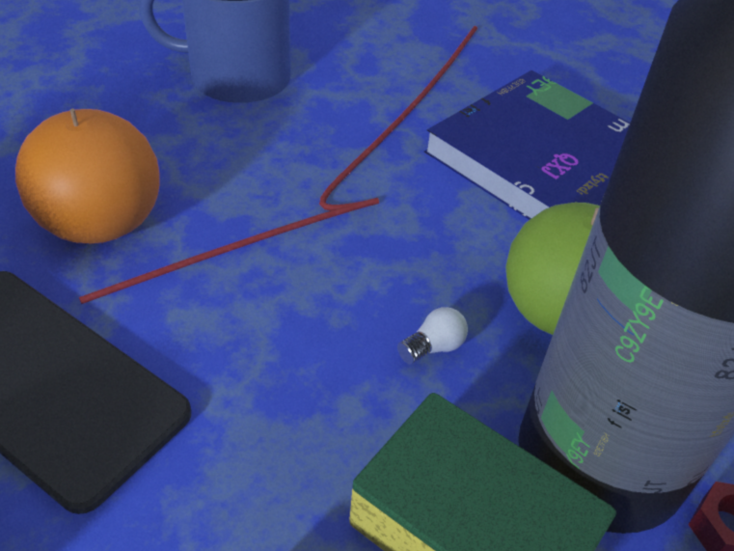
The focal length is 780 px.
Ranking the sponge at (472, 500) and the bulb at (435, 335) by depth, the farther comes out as the bulb.
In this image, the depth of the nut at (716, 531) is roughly 35.9 cm.
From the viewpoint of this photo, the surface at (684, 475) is 33.6 cm away.
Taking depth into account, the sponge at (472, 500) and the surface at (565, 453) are 5.0 cm apart.
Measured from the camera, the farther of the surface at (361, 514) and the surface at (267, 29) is the surface at (267, 29).
